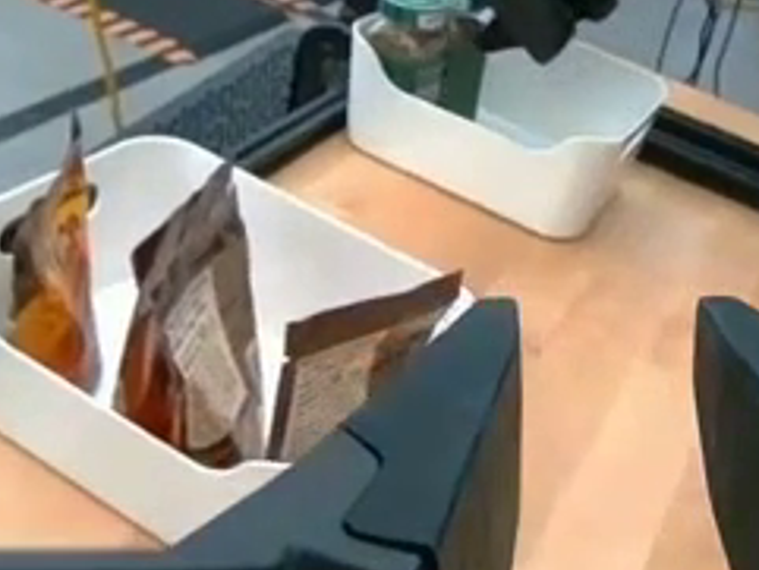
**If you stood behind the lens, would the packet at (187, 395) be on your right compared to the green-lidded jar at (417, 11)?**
No

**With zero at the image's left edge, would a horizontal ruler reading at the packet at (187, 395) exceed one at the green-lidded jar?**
No

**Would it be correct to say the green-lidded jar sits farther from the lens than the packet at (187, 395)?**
Yes

